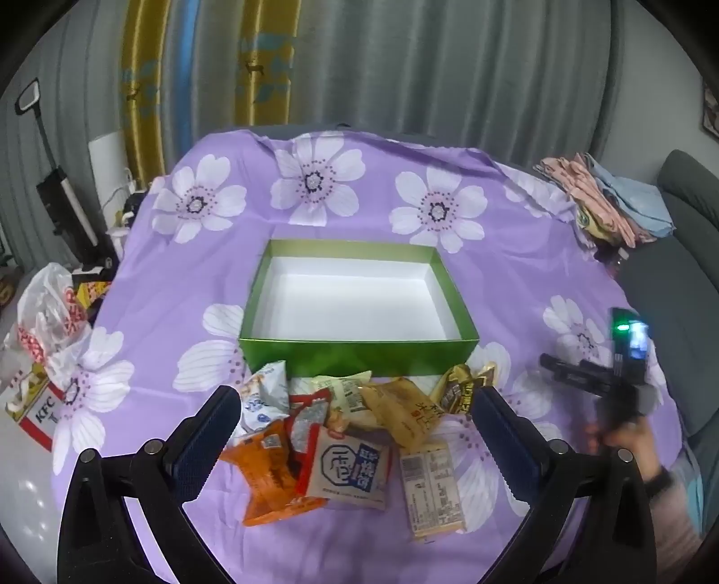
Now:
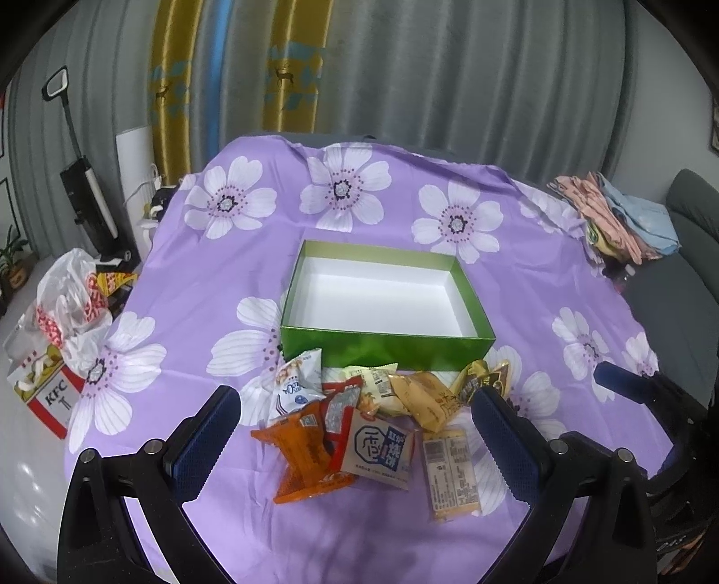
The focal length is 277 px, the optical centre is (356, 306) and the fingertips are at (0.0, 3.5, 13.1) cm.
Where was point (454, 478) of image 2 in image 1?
[435, 496]
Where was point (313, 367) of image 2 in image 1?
[277, 381]
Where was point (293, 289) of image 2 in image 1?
[256, 294]
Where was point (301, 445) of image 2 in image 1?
[263, 469]
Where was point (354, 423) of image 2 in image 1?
[320, 443]
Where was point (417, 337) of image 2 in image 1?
[390, 343]
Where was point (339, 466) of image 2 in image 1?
[305, 490]
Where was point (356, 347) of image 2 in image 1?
[325, 354]
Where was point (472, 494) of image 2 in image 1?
[454, 513]
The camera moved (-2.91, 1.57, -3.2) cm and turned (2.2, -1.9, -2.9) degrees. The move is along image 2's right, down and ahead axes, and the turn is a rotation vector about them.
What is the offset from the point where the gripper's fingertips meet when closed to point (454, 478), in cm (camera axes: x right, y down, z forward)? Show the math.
Match in image 1: (435, 496)
Lens distortion: too large to triangulate
Depth: about 23.5 cm
Right of the camera: about 10.2 cm
Down from the camera: about 17.8 cm
Offset = (right, down, depth) - fingertips = (10.2, 17.8, 23.5) - (0.0, 3.5, 13.1) = (10.2, 14.3, 10.4) cm
Between the fingers? no
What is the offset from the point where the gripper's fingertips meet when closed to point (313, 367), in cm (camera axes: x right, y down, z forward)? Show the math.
Match in image 1: (277, 381)
Lens distortion: too large to triangulate
Depth: about 30.6 cm
Right of the camera: about -4.9 cm
Down from the camera: about 6.9 cm
Offset = (right, down, depth) - fingertips = (-4.9, 6.9, 30.6) - (0.0, 3.5, 13.1) = (-4.9, 3.4, 17.5) cm
Between the fingers? no
